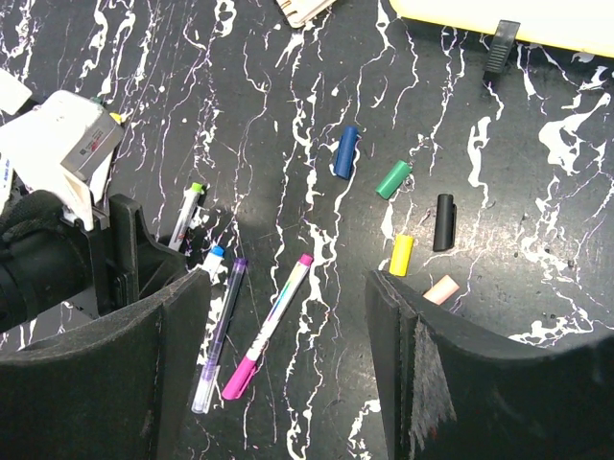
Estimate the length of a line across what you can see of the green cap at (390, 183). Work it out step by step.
Physical size ≈ 3.0 cm
Endpoints: (381, 195), (407, 164)
Size in the image = √((407 - 381)² + (195 - 164)²) = 40 px
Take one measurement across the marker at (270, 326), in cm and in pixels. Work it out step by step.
Physical size ≈ 14.0 cm
Endpoints: (228, 399), (311, 256)
Size in the image = √((311 - 228)² + (399 - 256)²) = 165 px
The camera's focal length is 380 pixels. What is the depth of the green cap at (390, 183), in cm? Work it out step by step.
Depth = focal length · physical size / size in the image = 380 · 3.0 / 40 = 28.5 cm
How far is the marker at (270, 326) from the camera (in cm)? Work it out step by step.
Depth = focal length · physical size / size in the image = 380 · 14.0 / 165 = 32.2 cm
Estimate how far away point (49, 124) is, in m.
0.20
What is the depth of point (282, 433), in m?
0.31
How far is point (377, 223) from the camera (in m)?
0.30
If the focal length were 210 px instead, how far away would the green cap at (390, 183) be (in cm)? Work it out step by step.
Depth = focal length · physical size / size in the image = 210 · 3.0 / 40 = 15.8 cm
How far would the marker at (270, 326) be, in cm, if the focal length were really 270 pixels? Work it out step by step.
Depth = focal length · physical size / size in the image = 270 · 14.0 / 165 = 22.9 cm
